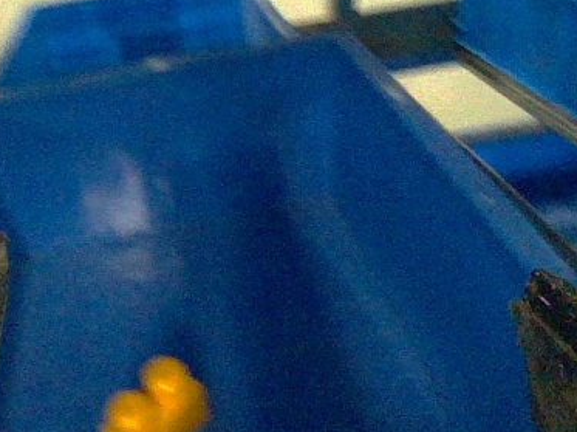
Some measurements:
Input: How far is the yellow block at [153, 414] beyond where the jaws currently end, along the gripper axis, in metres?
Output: 0.173 m
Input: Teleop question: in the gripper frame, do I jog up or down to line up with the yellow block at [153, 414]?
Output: Down
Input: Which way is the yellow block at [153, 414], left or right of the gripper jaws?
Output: Left
